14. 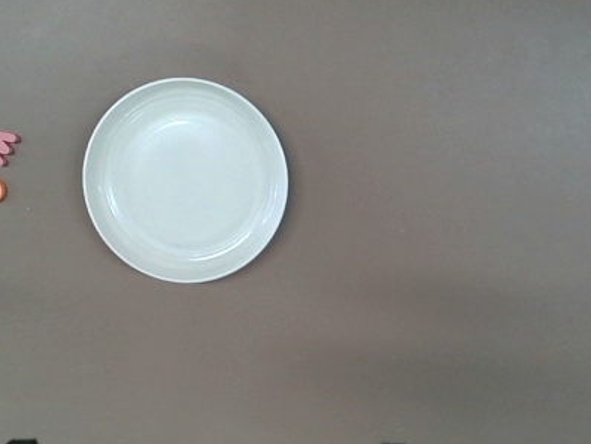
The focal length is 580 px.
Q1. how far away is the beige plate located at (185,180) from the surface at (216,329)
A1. 16.3 cm

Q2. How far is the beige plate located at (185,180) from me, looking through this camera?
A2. 57.6 cm

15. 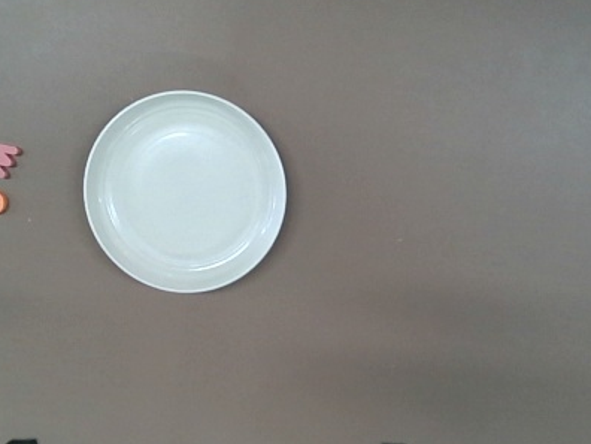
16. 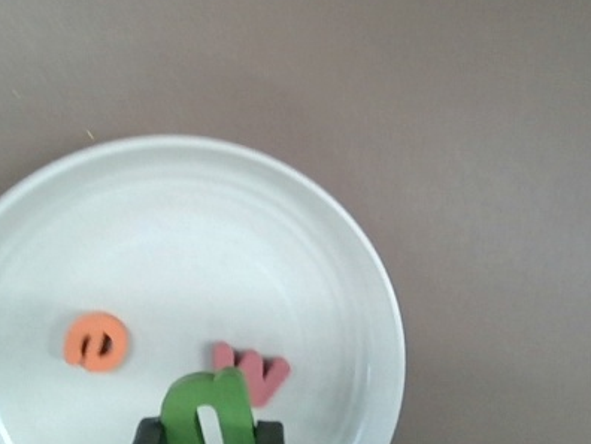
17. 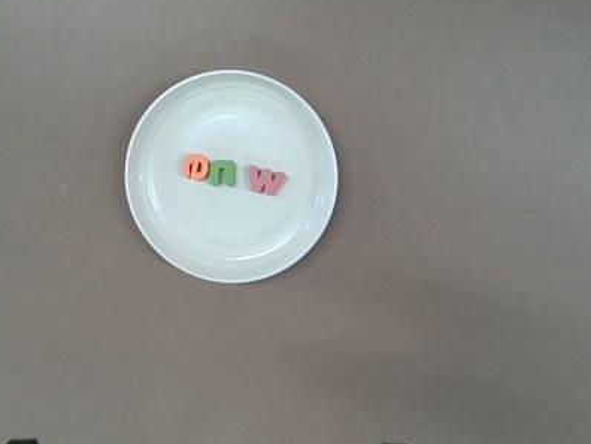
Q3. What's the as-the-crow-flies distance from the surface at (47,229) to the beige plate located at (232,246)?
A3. 18.9 cm

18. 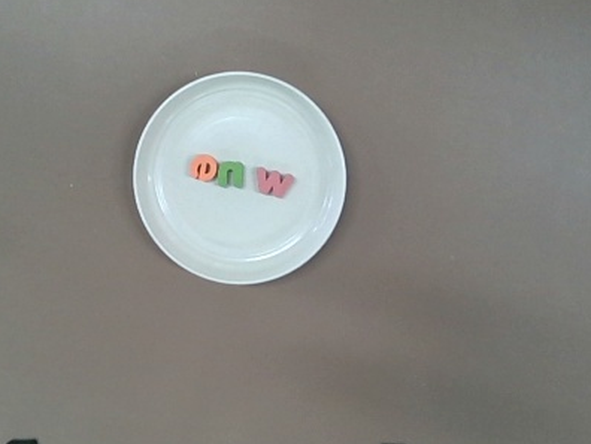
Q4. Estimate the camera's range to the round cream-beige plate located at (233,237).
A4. 57.0 cm

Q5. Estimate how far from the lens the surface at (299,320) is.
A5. 59.4 cm

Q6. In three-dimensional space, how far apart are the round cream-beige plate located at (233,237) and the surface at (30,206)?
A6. 20.7 cm

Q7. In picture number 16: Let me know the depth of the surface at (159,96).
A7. 24.7 cm

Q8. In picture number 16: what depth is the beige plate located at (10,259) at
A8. 22.3 cm

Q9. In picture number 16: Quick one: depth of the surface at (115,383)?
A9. 24.5 cm

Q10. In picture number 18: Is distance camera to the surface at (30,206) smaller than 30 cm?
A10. no

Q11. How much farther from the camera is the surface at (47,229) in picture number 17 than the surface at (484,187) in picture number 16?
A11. 27.8 cm

